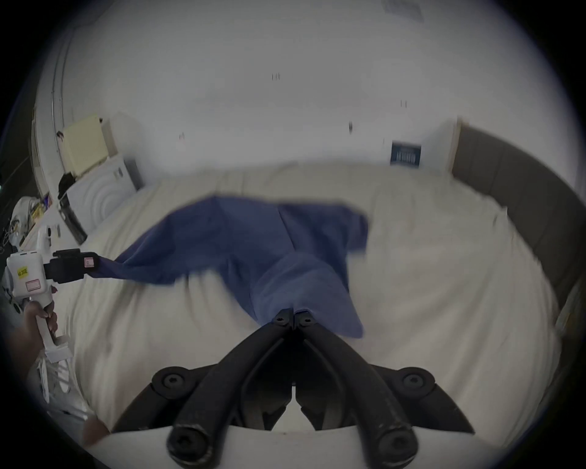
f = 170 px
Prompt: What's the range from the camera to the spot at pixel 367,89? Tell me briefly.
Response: Roughly 22 in.

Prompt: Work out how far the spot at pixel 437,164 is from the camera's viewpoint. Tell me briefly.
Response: The camera is 27 in from the spot at pixel 437,164.

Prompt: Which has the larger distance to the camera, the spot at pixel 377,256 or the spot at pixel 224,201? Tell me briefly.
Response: the spot at pixel 224,201

